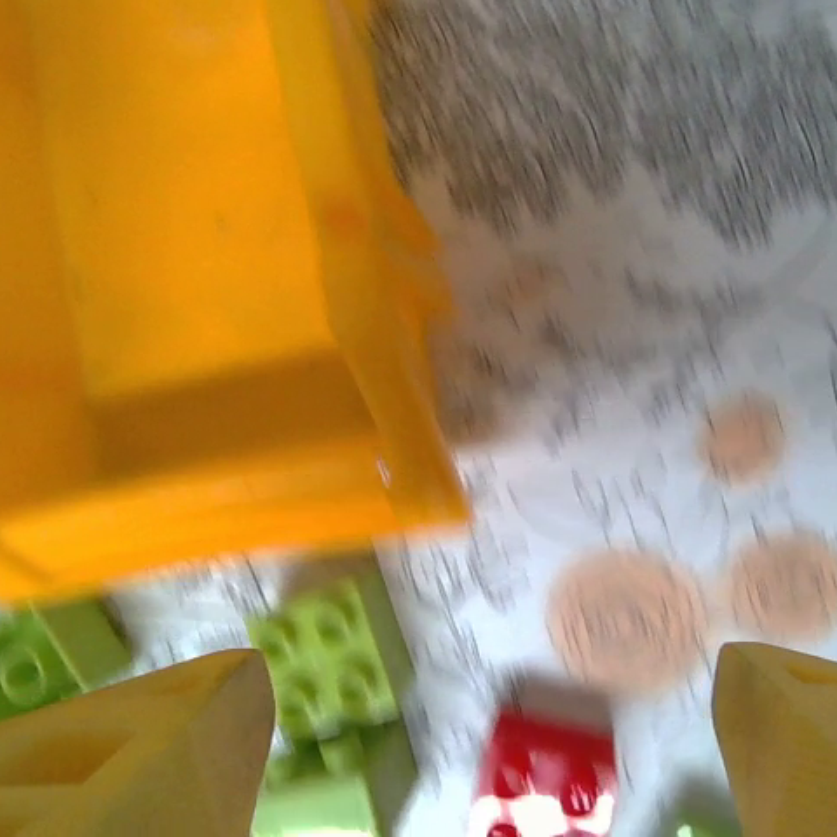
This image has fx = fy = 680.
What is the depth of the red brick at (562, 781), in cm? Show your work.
Physical span ≈ 3.2 cm
Opposite edges: (478, 767), (614, 791)
Span in pixels = sqrt((614 - 478)^2 + (791 - 767)^2) = 138 px
Depth = focal length * physical span / span in pixels = 680 * 3.2 / 138 = 15.8 cm
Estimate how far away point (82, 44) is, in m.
0.192
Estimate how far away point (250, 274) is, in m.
0.185
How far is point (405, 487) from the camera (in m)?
0.138
